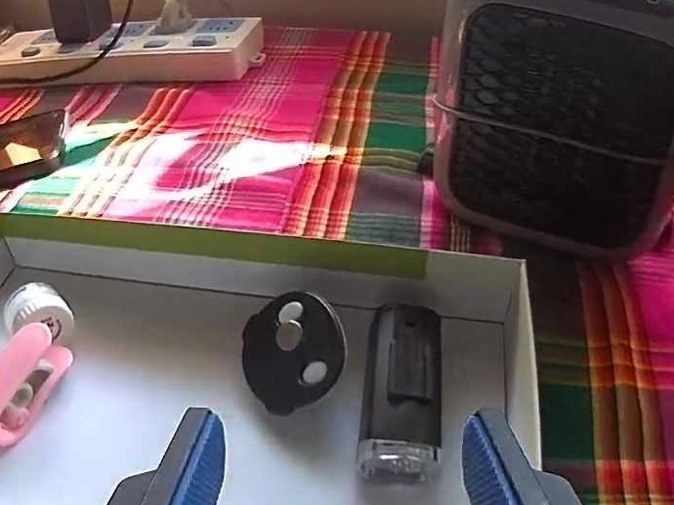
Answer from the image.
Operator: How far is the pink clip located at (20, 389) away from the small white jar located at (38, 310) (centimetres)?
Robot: Roughly 3.2 centimetres in a straight line.
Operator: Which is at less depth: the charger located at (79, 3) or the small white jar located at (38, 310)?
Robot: Looks like the small white jar.
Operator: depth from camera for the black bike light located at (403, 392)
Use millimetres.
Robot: 189 millimetres or so.
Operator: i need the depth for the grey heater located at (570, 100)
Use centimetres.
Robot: 21.9 centimetres from the camera.
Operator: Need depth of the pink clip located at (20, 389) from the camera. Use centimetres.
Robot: Roughly 19.9 centimetres from the viewpoint.
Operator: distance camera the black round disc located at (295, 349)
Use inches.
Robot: 8.1 inches from the camera.
